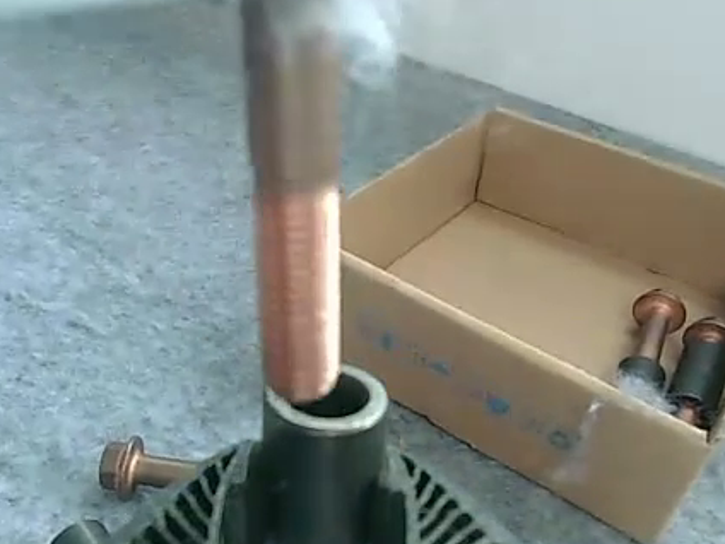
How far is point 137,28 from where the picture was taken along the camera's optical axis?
58.7cm

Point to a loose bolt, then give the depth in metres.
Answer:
[142,464], 0.240 metres

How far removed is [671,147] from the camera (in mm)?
466

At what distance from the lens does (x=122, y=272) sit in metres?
0.341

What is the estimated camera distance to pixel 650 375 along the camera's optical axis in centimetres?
27.6

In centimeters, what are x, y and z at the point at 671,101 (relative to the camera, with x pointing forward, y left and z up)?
(45.6, -17.9, 9.9)

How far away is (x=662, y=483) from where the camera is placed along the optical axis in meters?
0.219

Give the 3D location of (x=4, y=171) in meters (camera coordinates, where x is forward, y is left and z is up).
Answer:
(0.409, 0.187, 0.052)

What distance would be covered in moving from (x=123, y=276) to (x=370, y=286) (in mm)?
136

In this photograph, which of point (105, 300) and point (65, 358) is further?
point (105, 300)

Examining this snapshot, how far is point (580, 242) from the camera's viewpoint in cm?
37.1

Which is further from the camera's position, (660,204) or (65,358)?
(660,204)

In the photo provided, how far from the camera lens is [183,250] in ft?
1.170

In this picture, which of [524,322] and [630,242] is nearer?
[524,322]

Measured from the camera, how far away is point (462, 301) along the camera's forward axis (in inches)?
13.01

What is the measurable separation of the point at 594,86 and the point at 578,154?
0.153 meters

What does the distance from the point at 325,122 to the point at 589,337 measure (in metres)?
0.254

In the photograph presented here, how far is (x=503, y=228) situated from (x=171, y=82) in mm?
254
